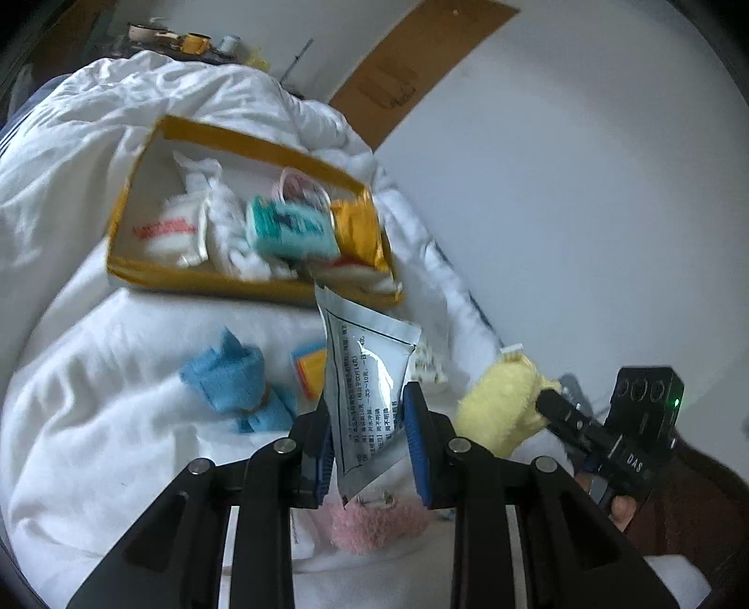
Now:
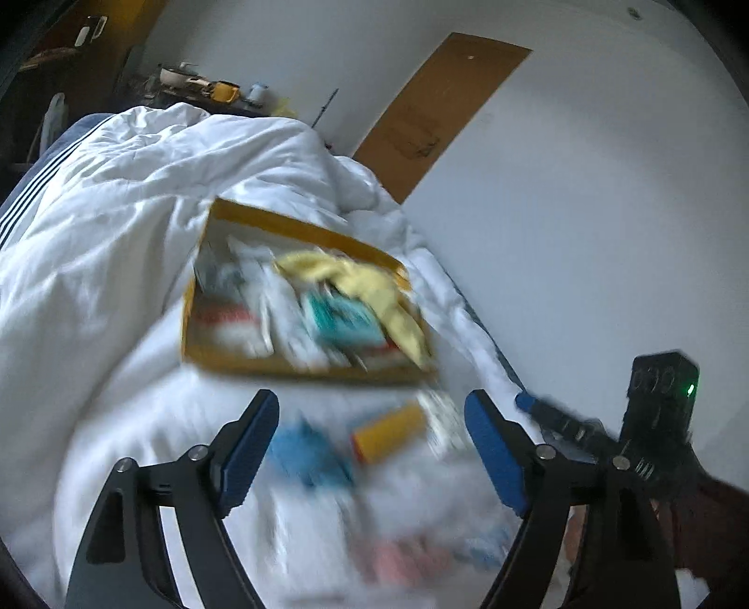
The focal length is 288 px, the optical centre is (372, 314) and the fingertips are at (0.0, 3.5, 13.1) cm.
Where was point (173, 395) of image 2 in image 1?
[98, 320]
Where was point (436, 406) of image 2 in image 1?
[401, 335]
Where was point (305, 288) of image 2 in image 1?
[251, 197]
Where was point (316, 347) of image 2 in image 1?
[258, 256]
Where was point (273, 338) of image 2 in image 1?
[209, 246]
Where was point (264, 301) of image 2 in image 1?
[203, 209]
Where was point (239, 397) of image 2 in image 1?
[166, 315]
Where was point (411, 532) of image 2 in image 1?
[371, 483]
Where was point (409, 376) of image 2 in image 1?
[369, 298]
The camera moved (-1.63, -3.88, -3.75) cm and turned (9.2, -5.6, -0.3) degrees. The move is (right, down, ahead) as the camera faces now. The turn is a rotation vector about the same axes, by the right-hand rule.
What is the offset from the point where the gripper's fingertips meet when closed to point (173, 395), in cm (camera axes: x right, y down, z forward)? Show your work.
Same point in image 1: (98, 320)
Lens distortion: too large to triangulate
Depth ≈ 18.2 cm
Right of the camera ≈ -15.7 cm
Down from the camera ≈ 6.4 cm
Offset = (right, down, depth) - fingertips = (-15.7, 6.4, 18.2) - (0.0, 3.5, 13.1) = (-15.7, 2.9, 5.1) cm
Would the fingertips close on that exact spot? no
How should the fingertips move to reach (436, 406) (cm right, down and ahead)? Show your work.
Same point in image 1: (401, 335)
Lens distortion: too large to triangulate
Depth ≈ 29.6 cm
Right of the camera ≈ 7.0 cm
Down from the camera ≈ 10.0 cm
Offset = (right, down, depth) - fingertips = (7.0, 10.0, 29.6) - (0.0, 3.5, 13.1) = (7.0, 6.5, 16.5) cm
Would the fingertips close on that exact spot? no
